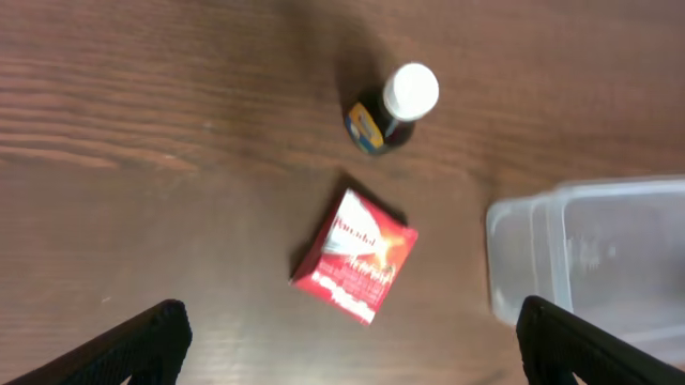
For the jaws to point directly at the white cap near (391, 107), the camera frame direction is up.
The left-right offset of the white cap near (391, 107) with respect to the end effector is 0.03 metres to the right.
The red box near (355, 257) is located 0.17 metres from the end effector's fingertips.
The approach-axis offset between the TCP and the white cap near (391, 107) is 0.15 metres.
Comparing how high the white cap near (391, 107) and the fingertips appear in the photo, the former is higher.
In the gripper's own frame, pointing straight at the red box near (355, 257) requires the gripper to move down.
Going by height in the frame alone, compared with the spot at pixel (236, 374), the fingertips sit higher.
